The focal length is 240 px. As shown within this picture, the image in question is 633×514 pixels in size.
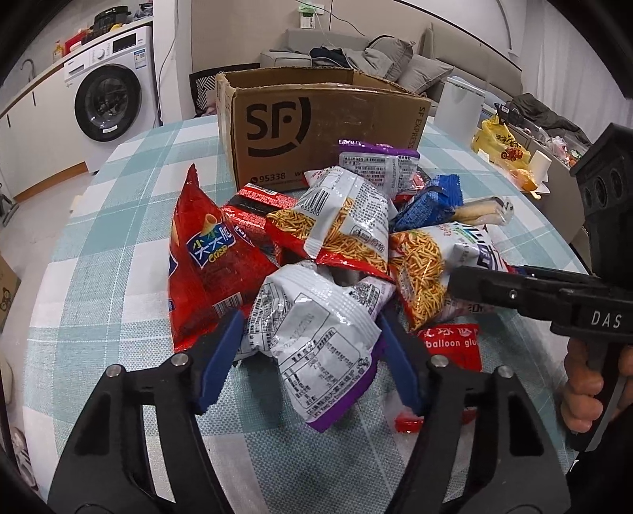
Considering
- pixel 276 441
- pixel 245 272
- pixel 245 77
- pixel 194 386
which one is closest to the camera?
pixel 194 386

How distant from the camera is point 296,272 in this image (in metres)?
0.122

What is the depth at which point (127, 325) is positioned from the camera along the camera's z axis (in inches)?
6.39

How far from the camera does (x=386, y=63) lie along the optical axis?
4.874 ft

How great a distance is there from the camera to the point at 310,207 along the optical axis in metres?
0.143

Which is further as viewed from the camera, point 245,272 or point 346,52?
point 346,52

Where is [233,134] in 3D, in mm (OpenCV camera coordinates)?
(-78, -115, 220)

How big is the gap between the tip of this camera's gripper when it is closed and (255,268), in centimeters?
6.6

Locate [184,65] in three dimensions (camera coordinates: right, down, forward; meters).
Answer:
(-1.086, -1.570, 1.443)

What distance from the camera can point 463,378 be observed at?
6.1cm

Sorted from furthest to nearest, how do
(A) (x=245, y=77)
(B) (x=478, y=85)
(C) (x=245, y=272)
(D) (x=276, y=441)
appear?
(B) (x=478, y=85)
(A) (x=245, y=77)
(C) (x=245, y=272)
(D) (x=276, y=441)

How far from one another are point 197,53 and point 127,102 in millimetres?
995

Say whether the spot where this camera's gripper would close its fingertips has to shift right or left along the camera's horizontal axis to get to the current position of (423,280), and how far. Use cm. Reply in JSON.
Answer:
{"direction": "right", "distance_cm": 6.5}

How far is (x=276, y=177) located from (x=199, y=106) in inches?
94.64

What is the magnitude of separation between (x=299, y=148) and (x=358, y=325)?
0.694 ft

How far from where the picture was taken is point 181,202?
0.142 m

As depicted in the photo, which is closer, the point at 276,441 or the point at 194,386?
the point at 194,386

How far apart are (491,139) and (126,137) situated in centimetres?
239.6

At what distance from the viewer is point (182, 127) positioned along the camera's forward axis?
1.548 ft

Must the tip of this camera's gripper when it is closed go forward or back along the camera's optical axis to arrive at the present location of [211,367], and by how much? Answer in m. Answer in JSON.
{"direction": "back", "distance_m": 0.059}

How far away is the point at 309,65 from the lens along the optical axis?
3.995ft

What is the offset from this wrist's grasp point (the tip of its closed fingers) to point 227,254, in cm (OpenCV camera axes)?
(-5.7, -3.0, 3.1)

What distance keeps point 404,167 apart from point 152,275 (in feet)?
0.904

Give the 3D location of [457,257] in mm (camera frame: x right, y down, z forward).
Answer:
(95, 7, 136)

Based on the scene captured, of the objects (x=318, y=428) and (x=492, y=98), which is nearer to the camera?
(x=318, y=428)

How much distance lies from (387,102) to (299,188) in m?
0.152

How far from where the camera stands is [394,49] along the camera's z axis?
4.755 ft
